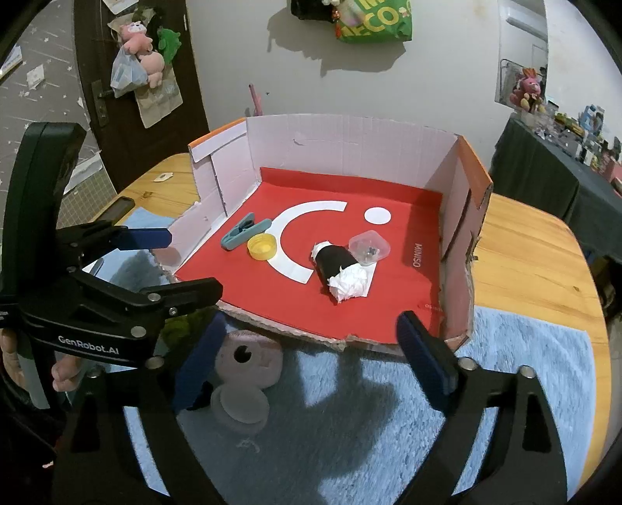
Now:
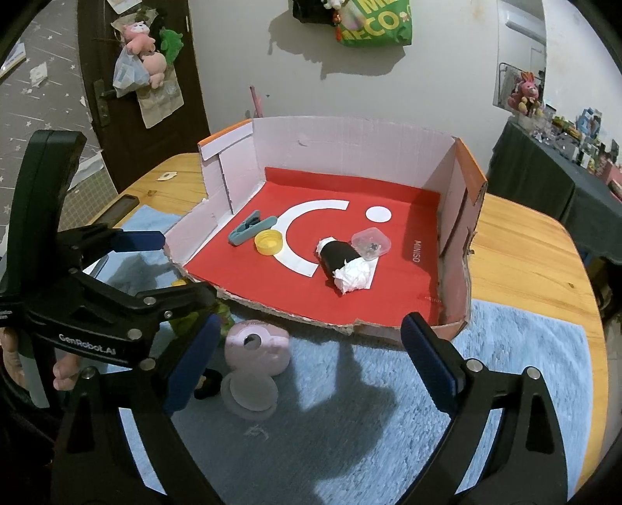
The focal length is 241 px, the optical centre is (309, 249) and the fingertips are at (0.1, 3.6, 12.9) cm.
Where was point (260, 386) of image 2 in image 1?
[252, 399]
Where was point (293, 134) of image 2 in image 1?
[290, 133]
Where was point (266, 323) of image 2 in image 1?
[257, 334]
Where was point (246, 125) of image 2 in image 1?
[239, 125]
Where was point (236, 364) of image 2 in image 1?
[227, 376]
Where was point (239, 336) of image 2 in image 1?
[230, 347]
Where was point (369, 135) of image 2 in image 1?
[368, 134]
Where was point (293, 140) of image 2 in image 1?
[289, 139]
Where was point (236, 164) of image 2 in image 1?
[230, 165]
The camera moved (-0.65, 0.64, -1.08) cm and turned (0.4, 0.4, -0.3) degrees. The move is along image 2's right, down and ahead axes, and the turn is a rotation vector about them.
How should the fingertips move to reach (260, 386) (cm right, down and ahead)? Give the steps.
In image 1: (252, 399)
Lens distortion: too large to triangulate
Depth ≈ 15.0 cm
Right of the camera ≈ -3.5 cm
Down from the camera ≈ 9.8 cm
From the fingertips = (right, down, depth) − fingertips = (-3.5, 9.8, 15.0) − (0.1, 3.6, 12.9) = (-3.6, 6.2, 2.1) cm
Between the fingers? no
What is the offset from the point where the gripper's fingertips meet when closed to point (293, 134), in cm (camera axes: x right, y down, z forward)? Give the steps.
In image 1: (290, 133)
Lens distortion: small
Without the rotation = (290, 133) rotated by (-0.4, -0.4, 0.3) degrees = (289, 135)
Shift in x = 289 − 293 = -4 px, too small to triangulate
Depth ≈ 29.2 cm
Right of the camera ≈ -2.1 cm
Down from the camera ≈ -15.2 cm
From the fingertips = (right, down, depth) − fingertips = (-2.1, -15.2, 29.2) − (0.1, 3.6, 12.9) = (-2.2, -18.8, 16.3) cm
Between the fingers? no
